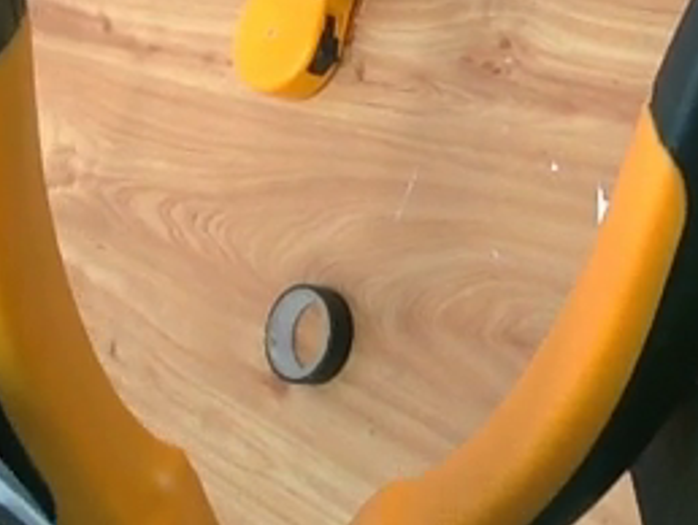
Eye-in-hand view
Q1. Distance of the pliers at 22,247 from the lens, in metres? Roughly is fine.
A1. Looks like 0.11 metres.

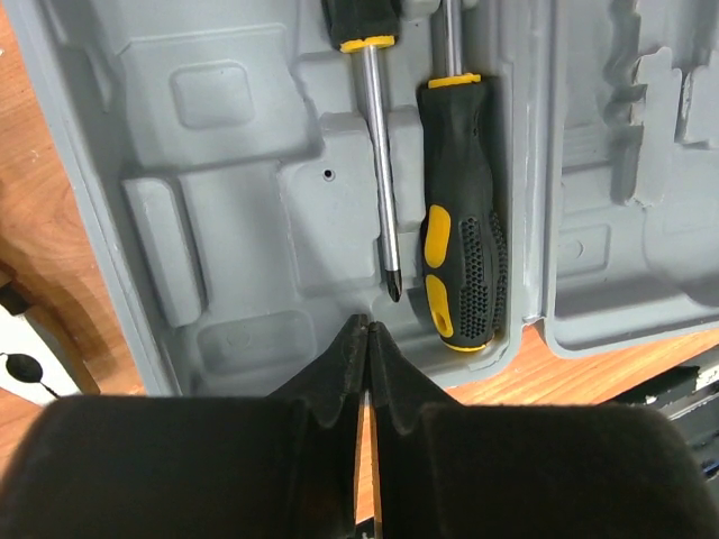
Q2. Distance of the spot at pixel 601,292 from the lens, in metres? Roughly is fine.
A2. Looks like 0.16 metres.

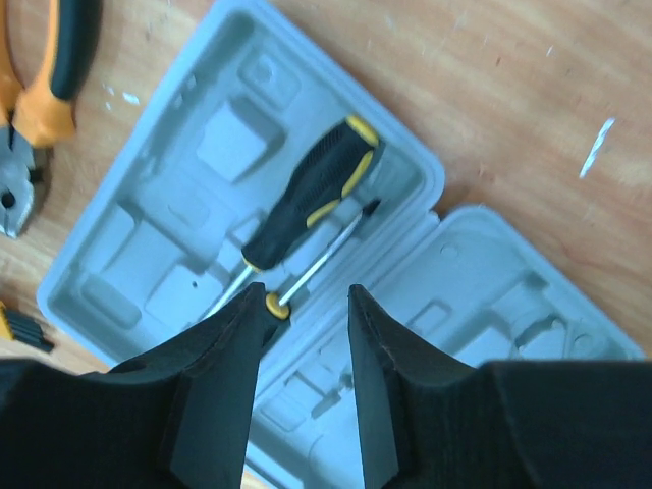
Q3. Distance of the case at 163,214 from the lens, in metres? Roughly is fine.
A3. Looks like 0.21 metres.

